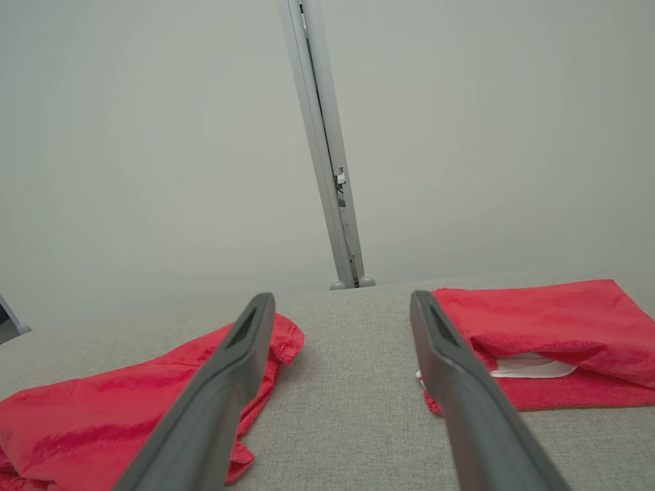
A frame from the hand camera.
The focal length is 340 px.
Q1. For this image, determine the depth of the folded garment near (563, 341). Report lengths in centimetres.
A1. 24.1

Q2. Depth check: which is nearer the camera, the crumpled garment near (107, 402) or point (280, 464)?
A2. point (280, 464)

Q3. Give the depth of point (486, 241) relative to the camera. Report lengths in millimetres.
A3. 726

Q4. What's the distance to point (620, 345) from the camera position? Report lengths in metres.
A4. 0.237

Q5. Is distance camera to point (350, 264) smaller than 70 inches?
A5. Yep

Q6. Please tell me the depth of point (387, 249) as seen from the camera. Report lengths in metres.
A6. 0.768

